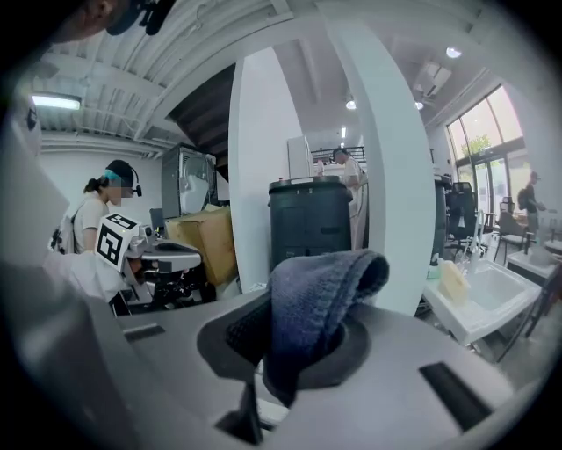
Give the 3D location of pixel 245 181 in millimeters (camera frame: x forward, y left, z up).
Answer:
(890, 283, 302)

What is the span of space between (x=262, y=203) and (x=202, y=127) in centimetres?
177.0

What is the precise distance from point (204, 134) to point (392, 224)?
8.690 feet

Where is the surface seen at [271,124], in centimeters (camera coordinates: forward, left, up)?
(128.5, 15.5, 112.5)

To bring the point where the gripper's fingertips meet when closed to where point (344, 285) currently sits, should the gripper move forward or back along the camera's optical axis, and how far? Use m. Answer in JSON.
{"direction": "back", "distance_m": 0.046}

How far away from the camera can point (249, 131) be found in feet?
2.977

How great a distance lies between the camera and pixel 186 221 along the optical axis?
71.6 centimetres

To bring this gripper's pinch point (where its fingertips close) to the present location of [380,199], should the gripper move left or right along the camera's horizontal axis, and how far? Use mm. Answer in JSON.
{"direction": "right", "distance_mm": 369}

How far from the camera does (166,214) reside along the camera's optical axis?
131.9 cm

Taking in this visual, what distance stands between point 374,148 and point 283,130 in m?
1.647

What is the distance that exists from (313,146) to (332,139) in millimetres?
859

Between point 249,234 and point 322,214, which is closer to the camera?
point 322,214

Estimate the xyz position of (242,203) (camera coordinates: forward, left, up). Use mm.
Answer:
(867, 289, 141)

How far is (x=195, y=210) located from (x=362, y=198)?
1689mm

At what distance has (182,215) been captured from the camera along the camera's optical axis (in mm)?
1234

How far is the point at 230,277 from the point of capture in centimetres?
93.3

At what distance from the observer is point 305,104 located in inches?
145.88

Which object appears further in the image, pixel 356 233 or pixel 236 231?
pixel 356 233

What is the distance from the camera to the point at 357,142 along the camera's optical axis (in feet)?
15.211

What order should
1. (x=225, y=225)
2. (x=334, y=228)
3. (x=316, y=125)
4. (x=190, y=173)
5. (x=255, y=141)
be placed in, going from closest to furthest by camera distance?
(x=334, y=228), (x=225, y=225), (x=255, y=141), (x=190, y=173), (x=316, y=125)

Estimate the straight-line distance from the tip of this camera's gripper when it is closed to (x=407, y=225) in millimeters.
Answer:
504

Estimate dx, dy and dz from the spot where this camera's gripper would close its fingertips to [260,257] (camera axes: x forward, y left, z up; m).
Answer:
(0.954, 0.200, -0.217)

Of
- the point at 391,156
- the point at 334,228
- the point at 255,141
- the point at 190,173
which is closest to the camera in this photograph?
the point at 391,156

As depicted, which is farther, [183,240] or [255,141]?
[255,141]

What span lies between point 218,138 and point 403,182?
2.375 metres

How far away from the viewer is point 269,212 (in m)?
1.210

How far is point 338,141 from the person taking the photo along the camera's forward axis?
15.615 ft
